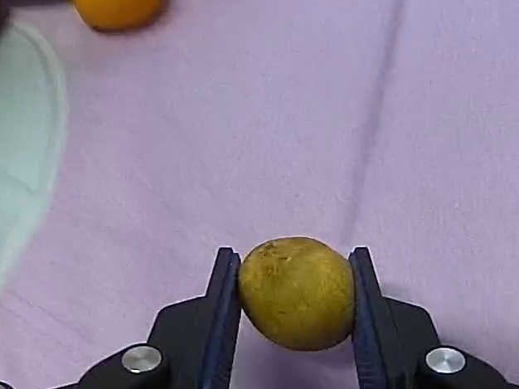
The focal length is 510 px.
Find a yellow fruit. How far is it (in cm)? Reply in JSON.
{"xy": [297, 294], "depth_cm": 10.1}
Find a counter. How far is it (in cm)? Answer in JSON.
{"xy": [458, 26], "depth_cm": 20.1}
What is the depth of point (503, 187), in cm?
15.8
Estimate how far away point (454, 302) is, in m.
0.137
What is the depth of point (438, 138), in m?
0.171
